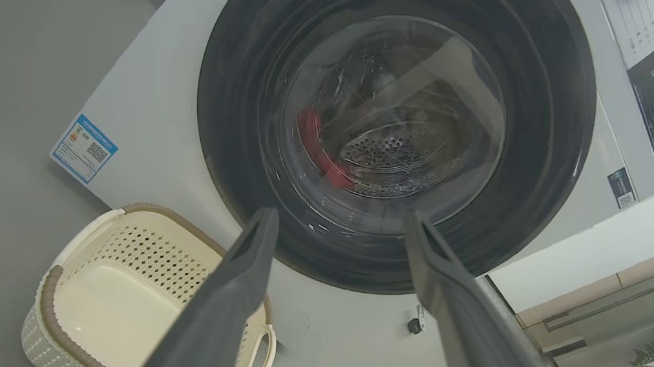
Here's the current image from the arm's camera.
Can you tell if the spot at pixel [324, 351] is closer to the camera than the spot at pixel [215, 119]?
No
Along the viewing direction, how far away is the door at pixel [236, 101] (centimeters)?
35cm
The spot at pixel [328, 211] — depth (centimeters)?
43cm
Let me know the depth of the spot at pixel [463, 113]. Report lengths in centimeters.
39cm
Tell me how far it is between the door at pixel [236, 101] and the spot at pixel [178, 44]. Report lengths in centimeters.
9cm
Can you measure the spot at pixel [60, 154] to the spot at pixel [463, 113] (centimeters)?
53cm
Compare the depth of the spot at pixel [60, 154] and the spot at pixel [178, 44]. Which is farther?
The spot at pixel [60, 154]
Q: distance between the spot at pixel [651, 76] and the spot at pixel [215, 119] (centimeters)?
48cm
